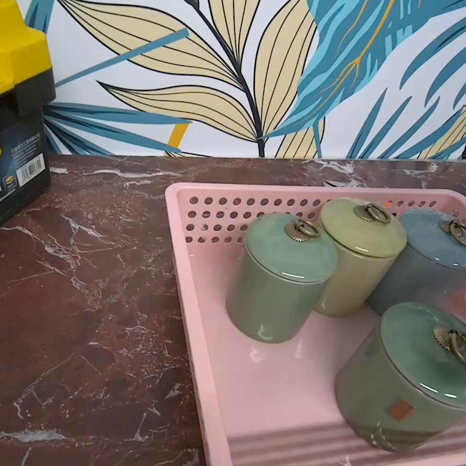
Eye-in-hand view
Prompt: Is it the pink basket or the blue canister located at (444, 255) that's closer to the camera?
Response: the pink basket

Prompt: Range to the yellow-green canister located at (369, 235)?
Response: around 0.314 m

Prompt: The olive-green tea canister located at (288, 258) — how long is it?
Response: around 0.109 m

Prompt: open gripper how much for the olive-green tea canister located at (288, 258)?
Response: around 0.071 m

